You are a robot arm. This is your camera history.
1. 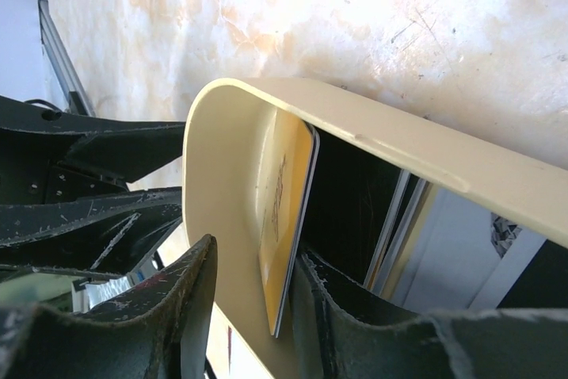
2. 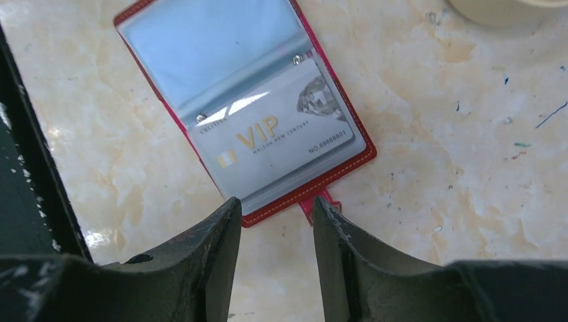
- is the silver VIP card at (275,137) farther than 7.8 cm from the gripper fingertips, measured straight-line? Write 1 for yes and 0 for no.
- 0
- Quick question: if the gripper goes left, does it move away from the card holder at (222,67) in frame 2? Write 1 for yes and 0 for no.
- 0
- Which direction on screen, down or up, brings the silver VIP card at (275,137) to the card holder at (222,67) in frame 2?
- up
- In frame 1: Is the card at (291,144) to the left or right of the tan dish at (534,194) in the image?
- left
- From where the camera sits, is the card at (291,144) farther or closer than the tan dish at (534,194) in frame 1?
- farther
